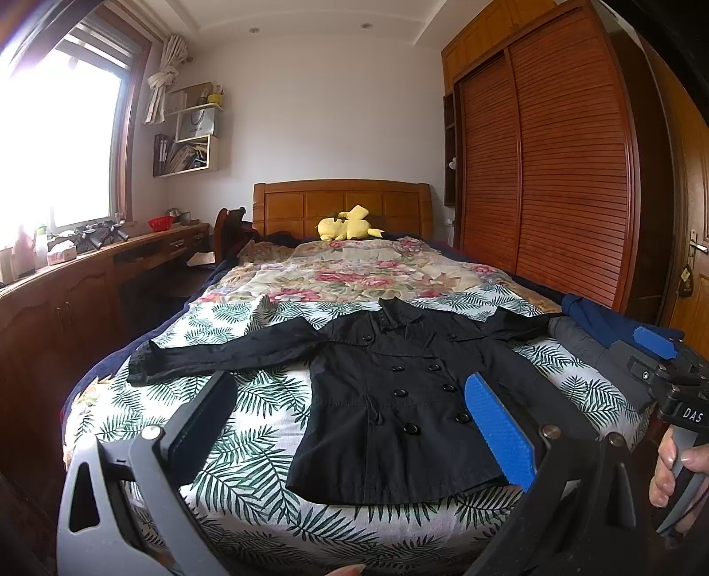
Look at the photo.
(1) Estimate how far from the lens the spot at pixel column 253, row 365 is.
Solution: approximately 0.52 metres
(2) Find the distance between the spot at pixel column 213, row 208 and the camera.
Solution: approximately 2.02 metres
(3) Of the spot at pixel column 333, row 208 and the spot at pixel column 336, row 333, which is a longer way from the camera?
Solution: the spot at pixel column 333, row 208
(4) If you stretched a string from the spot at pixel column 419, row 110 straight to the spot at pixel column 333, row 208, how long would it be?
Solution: approximately 1.19 metres
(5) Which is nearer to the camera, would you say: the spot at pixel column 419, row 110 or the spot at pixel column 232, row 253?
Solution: the spot at pixel column 232, row 253
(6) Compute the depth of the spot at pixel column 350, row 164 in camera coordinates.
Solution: approximately 2.05 metres
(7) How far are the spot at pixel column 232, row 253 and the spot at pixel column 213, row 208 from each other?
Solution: approximately 0.82 metres
